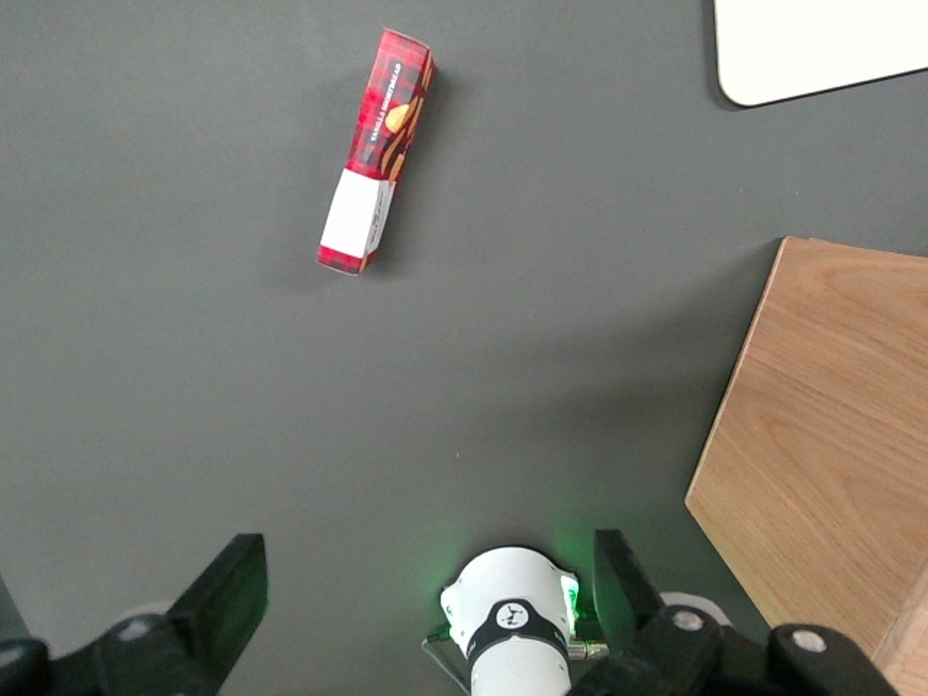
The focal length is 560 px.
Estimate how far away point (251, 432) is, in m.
0.690
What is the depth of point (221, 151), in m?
0.587
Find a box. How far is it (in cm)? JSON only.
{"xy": [403, 65], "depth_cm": 48.1}
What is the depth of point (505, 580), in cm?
70.1
